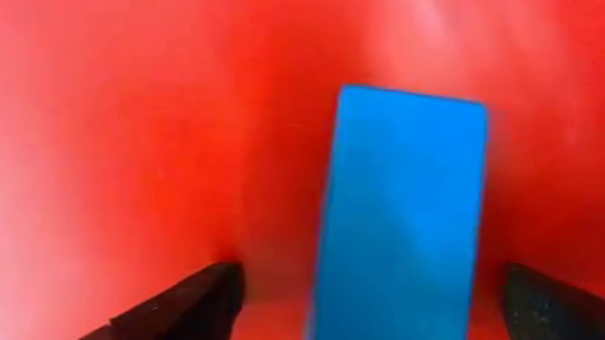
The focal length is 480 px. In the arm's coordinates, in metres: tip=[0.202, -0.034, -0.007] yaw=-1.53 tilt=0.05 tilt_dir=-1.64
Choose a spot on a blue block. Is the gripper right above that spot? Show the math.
Blue block: pixel (395, 259)
Spot straight below the gripper: (368, 284)
Offset right in the picture ≈ 0.003 m
Offset up in the picture ≈ 0.016 m
Picture right, in the arm's axes = (cos(yaw), sin(yaw)) = (cos(-1.53), sin(-1.53)) = (0.041, -0.999)
Picture up, in the arm's axes = (-sin(yaw), cos(yaw)) = (0.999, 0.041)
Move = offset right × picture right + offset up × picture up = 0.003 × (0.041, -0.999) + 0.016 × (0.999, 0.041) = (0.016, -0.002) m
Target = tip + move = (0.202, -0.034) + (0.016, -0.002) = (0.218, -0.036) m
Length of the move = √(0.016² + (-0.002)²) = 0.016 m
Lined up (within 0.02 m)? 0.016 < 0.02, so yes
